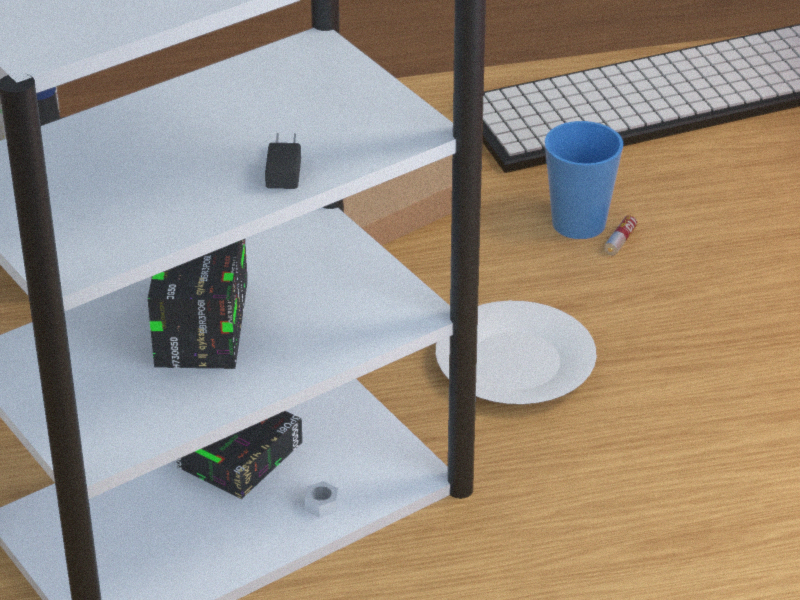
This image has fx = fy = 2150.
[request] How far back from the lens is pixel (x=507, y=240)? (Unit: m) Digits only.
[reply] 2.06
[request] Next: the box at (x=245, y=454) or the keyboard at (x=648, y=95), which is closer to the camera?
[reply] box
[request] depth of the plate at (x=527, y=352)
(Unit: m) Digits only.
[reply] 1.93
[request] From the camera, how far is the battery at (x=620, y=235)? (Unit: m) Digits only.
[reply] 2.05
[request] Which is nearer to the camera, would you say: pixel (x=613, y=111) or pixel (x=176, y=525)?
[reply] pixel (x=176, y=525)
